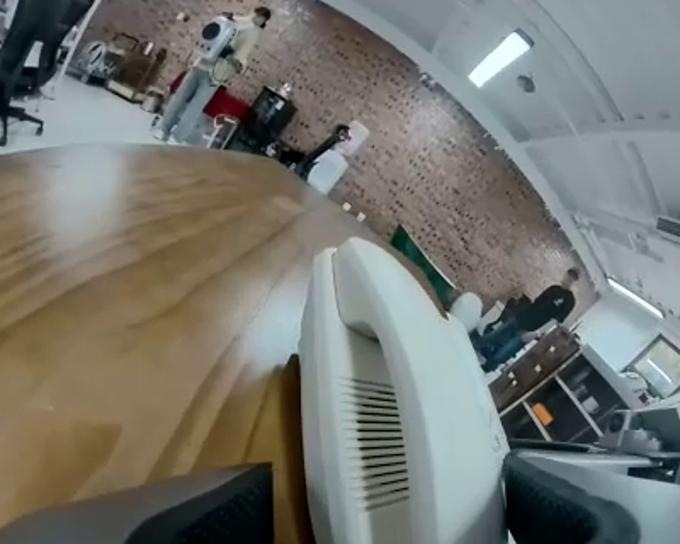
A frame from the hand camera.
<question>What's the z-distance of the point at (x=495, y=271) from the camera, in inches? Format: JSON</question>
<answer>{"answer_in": 142.3}</answer>
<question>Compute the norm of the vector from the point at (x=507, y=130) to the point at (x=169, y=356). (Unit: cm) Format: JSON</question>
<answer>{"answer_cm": 417.8}</answer>
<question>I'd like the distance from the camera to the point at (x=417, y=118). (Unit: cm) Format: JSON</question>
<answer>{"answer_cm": 313.5}</answer>
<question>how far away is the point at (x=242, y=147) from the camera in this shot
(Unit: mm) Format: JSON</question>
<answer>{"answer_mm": 3093}</answer>
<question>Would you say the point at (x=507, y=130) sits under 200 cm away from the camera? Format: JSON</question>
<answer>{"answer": false}</answer>
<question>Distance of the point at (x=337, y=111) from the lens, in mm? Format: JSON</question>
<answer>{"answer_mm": 3231}</answer>
